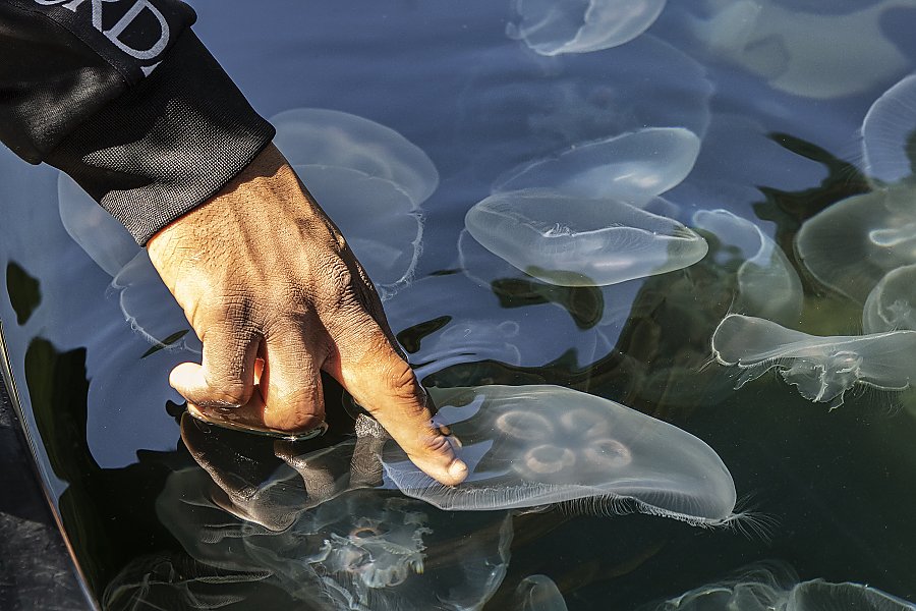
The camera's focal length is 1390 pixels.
Quick one: depth of the jellyfish bell @ (569, 458)? Round it. Tell me briefly.
68cm or so.
